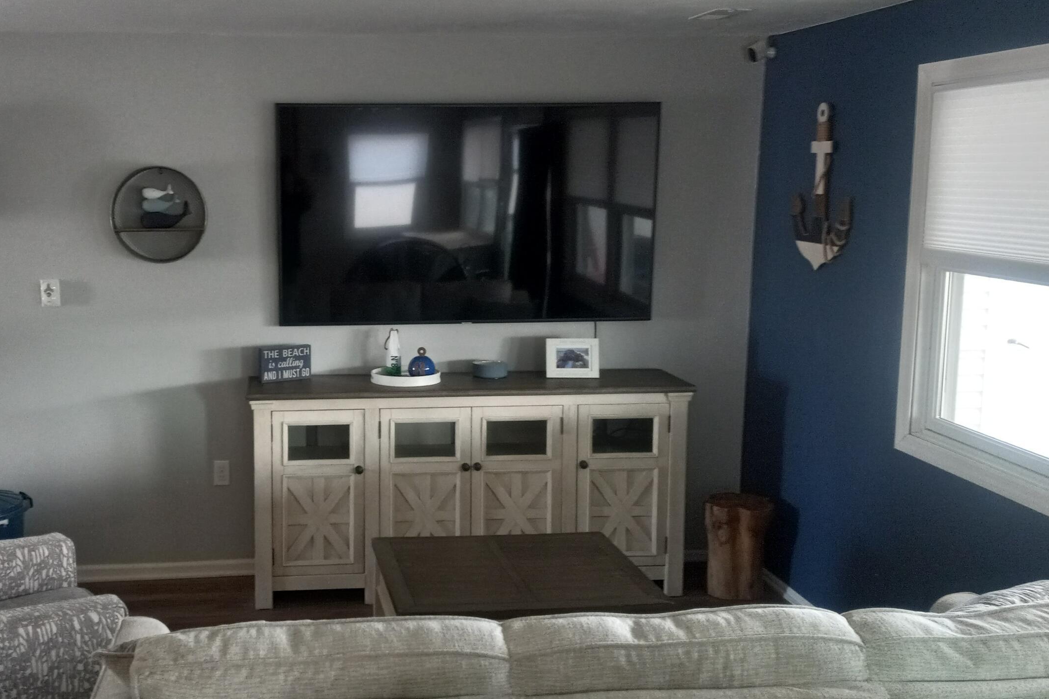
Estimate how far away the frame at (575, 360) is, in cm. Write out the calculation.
Edges: (545, 358), (598, 357)
Actual size ≈ 23.8 cm
Apparent size = sqrt((598 - 545)^2 + (358 - 357)^2) = 53 px
Focal length ≈ 1160 px
Distance = focal length * actual size / apparent size = 1160 * 23.8 / 53 = 520.9 cm
